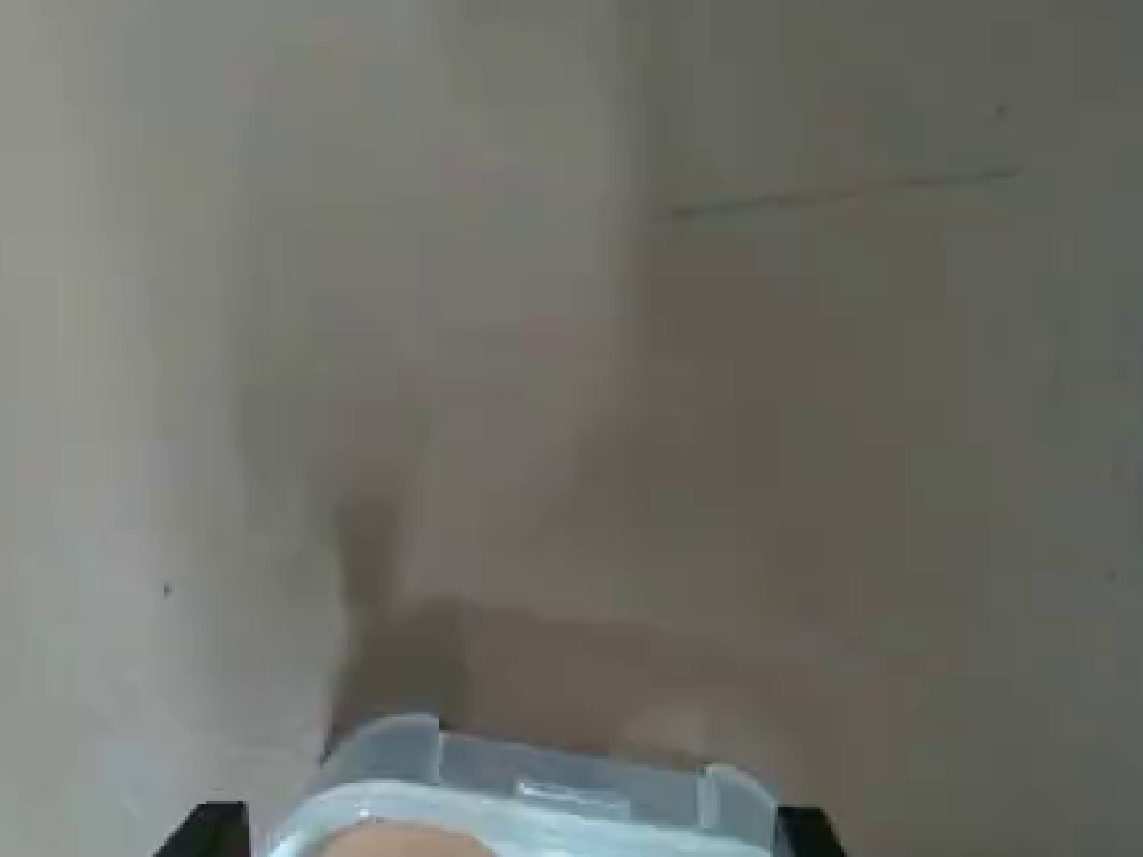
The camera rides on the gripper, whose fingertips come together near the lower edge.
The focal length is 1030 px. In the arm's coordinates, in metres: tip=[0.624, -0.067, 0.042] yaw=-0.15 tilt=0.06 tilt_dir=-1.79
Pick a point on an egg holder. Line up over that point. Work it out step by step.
Egg holder: at (538, 776)
Spot straight below the gripper: (523, 783)
Offset right in the picture ≈ 0.002 m
Offset up in the picture ≈ -0.005 m
Picture right, in the arm's axes = (cos(yaw), sin(yaw)) = (cos(-0.15), sin(-0.15)) = (0.989, -0.149)
Picture up, in the arm's axes = (-sin(yaw), cos(yaw)) = (0.149, 0.989)
Move = offset right × picture right + offset up × picture up = 0.002 × (0.989, -0.149) + (-0.005) × (0.149, 0.989) = (0.001, -0.005) m
New position = tip + move = (0.624, -0.067) + (0.001, -0.005) = (0.625, -0.072) m
Length of the move = √(0.001² + (-0.005)²) = 0.005 m
Lined up to begin with (within 0.02 m)? 0.005 < 0.02, so yes
